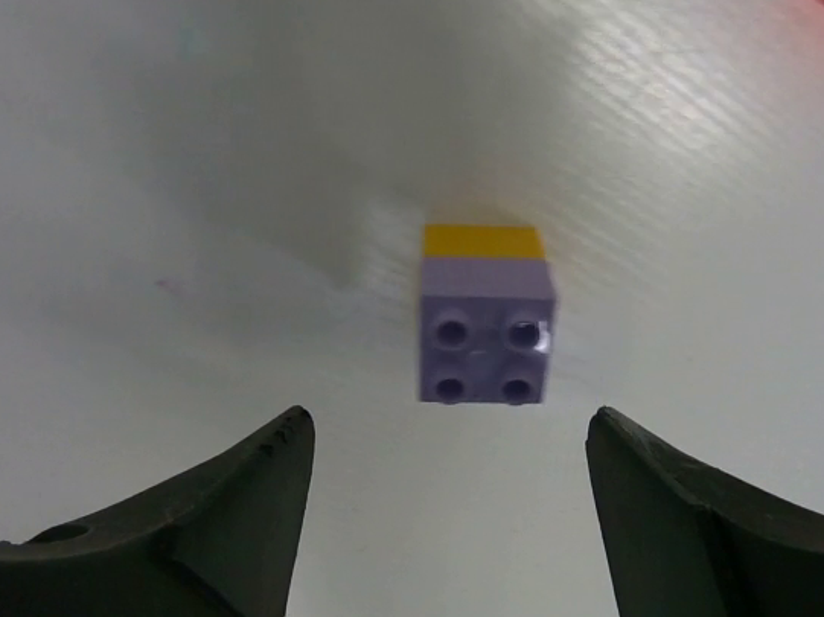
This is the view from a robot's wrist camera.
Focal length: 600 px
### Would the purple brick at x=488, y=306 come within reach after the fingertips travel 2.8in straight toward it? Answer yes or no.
Yes

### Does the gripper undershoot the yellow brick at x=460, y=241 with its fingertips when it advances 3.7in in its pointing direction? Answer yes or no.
No

